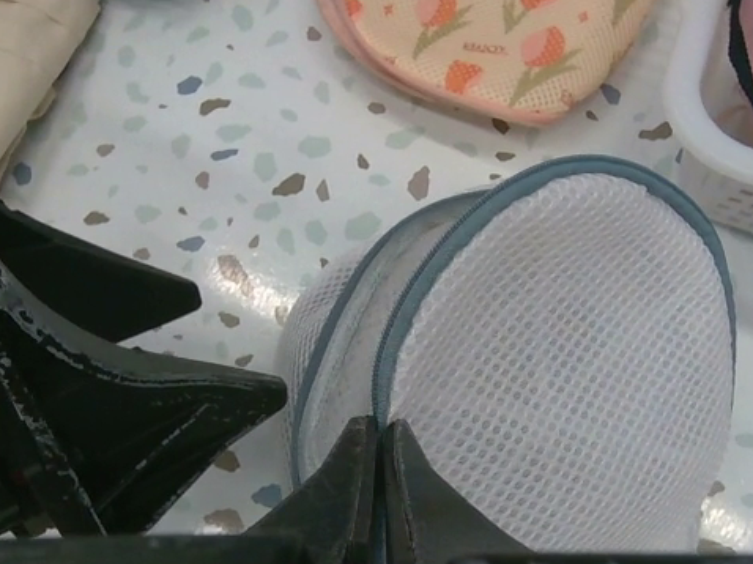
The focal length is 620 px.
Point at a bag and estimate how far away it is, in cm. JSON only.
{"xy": [519, 44], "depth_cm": 32.3}
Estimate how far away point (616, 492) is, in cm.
18.2
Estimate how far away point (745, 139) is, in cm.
24.8
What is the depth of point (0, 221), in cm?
20.2
